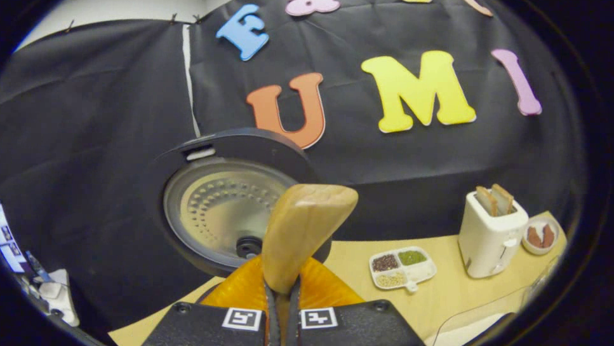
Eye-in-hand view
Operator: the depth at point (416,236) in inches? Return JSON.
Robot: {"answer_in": 25.9}
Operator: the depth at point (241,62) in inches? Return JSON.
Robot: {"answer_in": 27.6}
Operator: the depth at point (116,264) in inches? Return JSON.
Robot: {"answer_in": 19.7}
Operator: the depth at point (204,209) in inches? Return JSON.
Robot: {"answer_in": 7.8}
